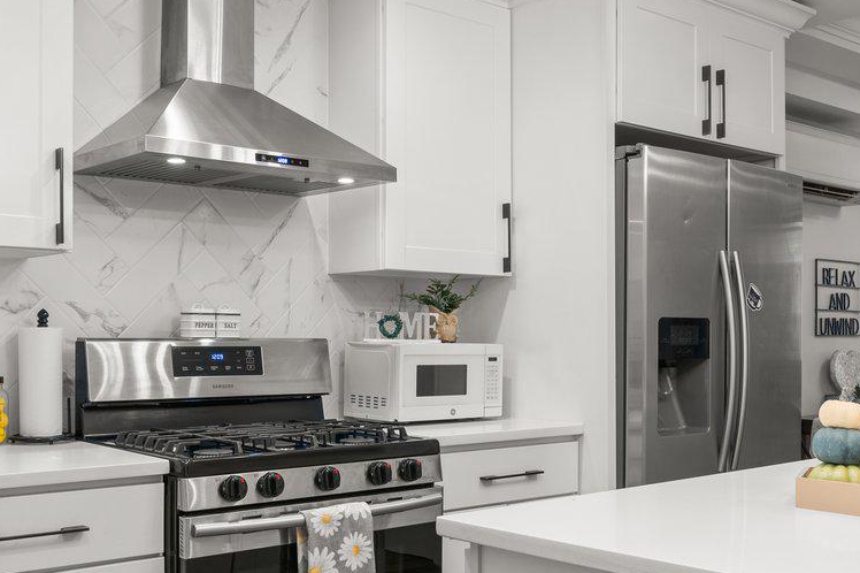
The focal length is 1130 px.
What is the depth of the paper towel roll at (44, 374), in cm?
293.8
